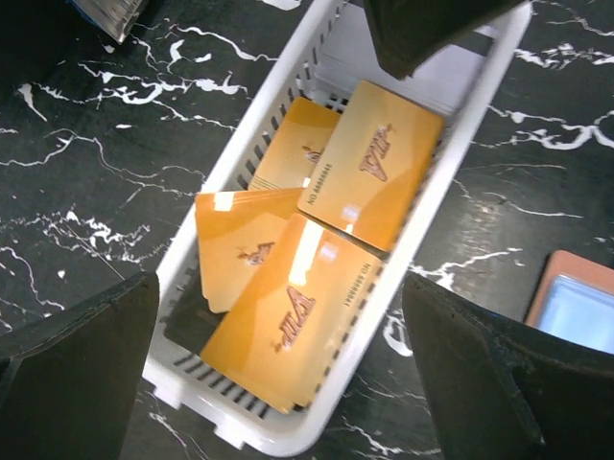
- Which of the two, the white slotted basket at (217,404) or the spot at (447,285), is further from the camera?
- the spot at (447,285)
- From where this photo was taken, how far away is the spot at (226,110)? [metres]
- 0.264m
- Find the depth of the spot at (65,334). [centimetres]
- 8.6cm
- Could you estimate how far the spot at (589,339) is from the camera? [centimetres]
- 21.6cm
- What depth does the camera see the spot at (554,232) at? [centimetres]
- 24.0cm
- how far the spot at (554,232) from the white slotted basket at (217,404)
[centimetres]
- 20.5cm
